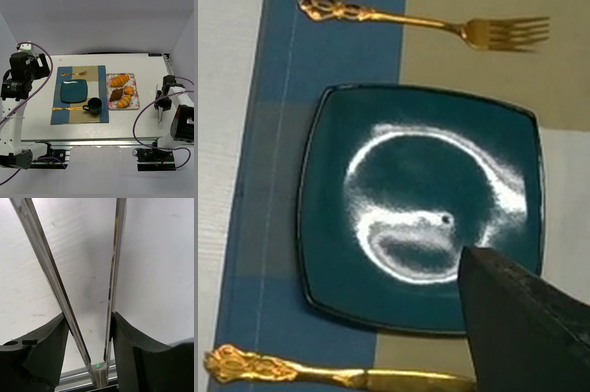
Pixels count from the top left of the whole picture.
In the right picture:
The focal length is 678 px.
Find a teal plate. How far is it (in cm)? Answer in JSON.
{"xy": [422, 205], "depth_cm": 49.7}
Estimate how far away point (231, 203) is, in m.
0.510
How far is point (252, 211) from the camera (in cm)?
50.7
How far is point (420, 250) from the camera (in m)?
0.491
